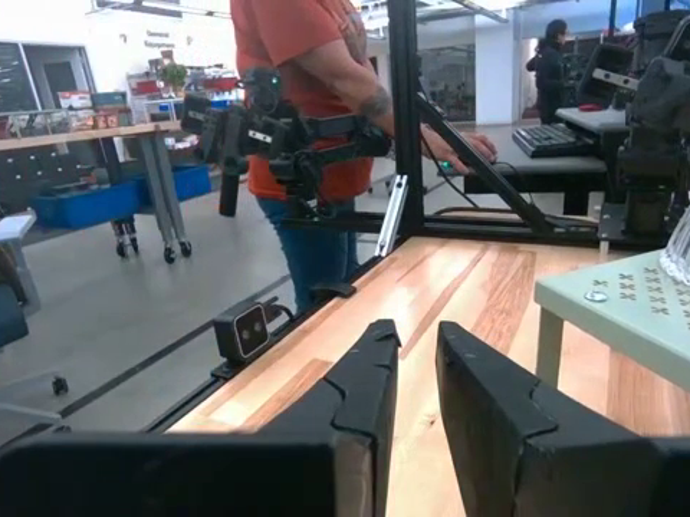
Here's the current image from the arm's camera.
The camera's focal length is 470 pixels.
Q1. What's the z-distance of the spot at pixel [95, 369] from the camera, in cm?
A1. approx. 199cm

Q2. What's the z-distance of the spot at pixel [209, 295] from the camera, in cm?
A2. approx. 261cm

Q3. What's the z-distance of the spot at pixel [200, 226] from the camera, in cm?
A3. approx. 399cm

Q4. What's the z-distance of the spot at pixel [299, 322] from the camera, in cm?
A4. approx. 54cm

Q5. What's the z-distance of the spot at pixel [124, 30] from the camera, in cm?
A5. approx. 413cm

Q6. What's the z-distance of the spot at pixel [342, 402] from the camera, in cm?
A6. approx. 7cm

